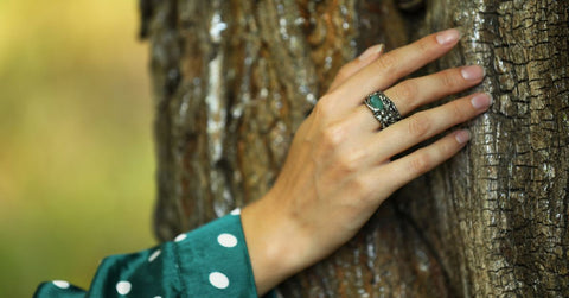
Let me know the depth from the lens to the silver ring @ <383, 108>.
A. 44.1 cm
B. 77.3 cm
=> A. 44.1 cm
